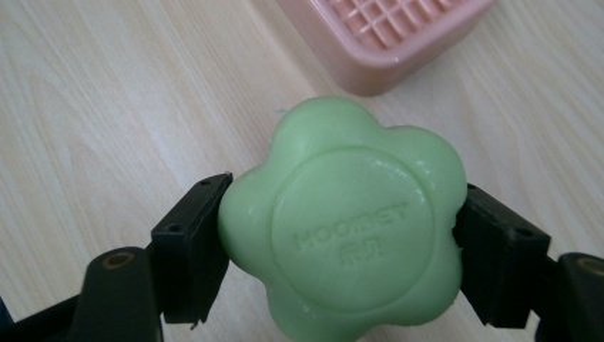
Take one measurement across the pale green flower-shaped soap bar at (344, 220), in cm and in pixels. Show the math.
Actual span ≈ 5.8 cm
Opposite edges: (219, 214), (453, 226)
Apparent span = √((453 − 219)² + (226 − 214)²) = 234 px
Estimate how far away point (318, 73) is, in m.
0.162
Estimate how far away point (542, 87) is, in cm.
16.0
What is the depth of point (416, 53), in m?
0.130
